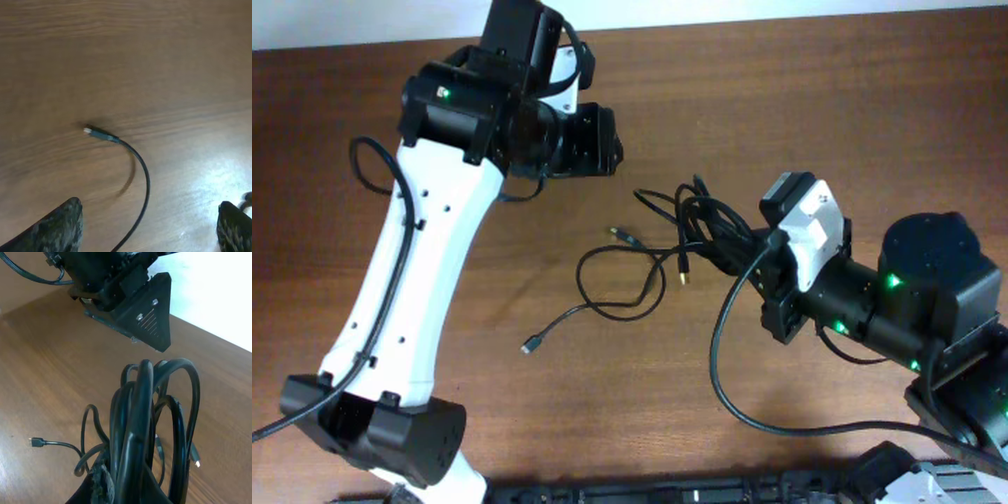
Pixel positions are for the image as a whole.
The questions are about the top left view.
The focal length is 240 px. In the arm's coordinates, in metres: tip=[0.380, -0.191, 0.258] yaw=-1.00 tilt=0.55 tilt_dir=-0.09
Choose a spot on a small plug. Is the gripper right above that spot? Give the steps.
Small plug: pixel (90, 132)
Spot straight below the gripper: (87, 143)
Gap right in the picture ≈ 0.003 m
Gap up in the picture ≈ 0.017 m
Picture right, in the arm's axes = (cos(yaw), sin(yaw)) = (cos(-1.00), sin(-1.00)) = (0.540, -0.841)
Picture up, in the arm's axes = (-sin(yaw), cos(yaw)) = (0.841, 0.540)
Move = gap right × picture right + gap up × picture up = 0.003 × (0.540, -0.841) + 0.017 × (0.841, 0.540) = (0.016, 0.007) m
New position = tip + move = (0.380, -0.191) + (0.016, 0.007) = (0.396, -0.184) m
Length of the move = √(0.016² + 0.007²) = 0.017 m
Lined up (within 0.02 m)? 0.017 < 0.02, so yes
